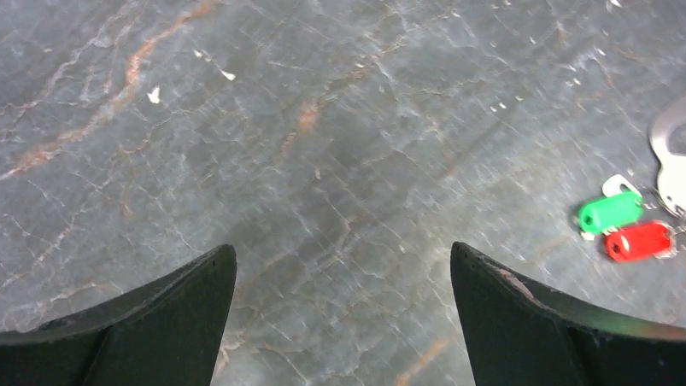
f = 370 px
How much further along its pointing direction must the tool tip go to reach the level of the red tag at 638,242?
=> Roughly 0.055m.
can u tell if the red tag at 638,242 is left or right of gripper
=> Right.
